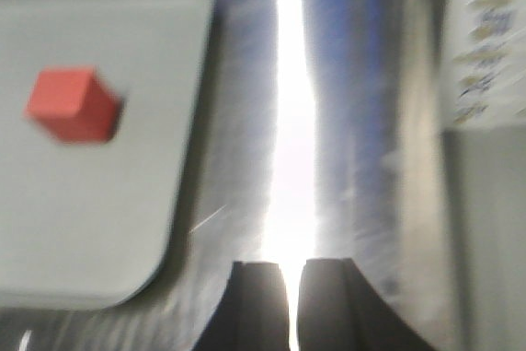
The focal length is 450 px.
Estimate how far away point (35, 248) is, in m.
0.277
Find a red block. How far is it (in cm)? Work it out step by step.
Pixel: (73, 105)
Endpoints: (27, 105), (120, 105)
Size in the image = 120 - 27 = 93 px
True size ≈ 5.8 cm
Depth = focal length * true size / size in the image = 450 * 5.8 / 93 = 28.1 cm
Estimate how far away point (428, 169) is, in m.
0.269
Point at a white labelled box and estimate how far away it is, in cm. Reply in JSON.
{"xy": [513, 44], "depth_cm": 87.7}
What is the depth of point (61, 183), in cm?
29.8
